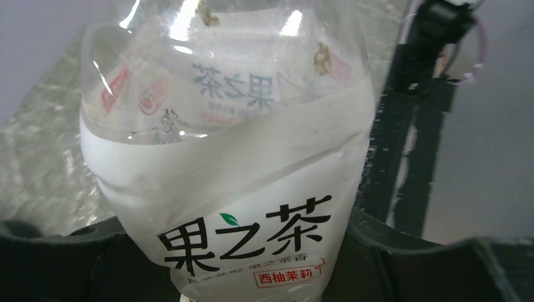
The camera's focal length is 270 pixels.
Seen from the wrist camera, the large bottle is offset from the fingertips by 0.1 centimeters left.
